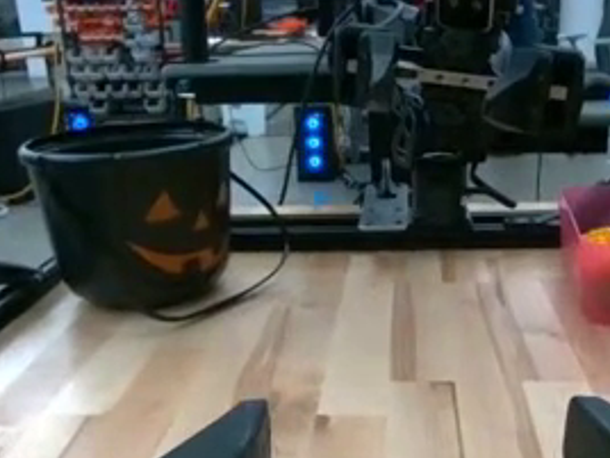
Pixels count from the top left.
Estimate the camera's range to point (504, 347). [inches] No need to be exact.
20

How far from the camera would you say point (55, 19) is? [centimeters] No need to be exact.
500

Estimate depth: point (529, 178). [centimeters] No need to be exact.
113

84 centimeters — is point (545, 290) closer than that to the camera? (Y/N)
Y

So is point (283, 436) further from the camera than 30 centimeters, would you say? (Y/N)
Y

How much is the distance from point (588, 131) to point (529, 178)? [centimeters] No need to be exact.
12

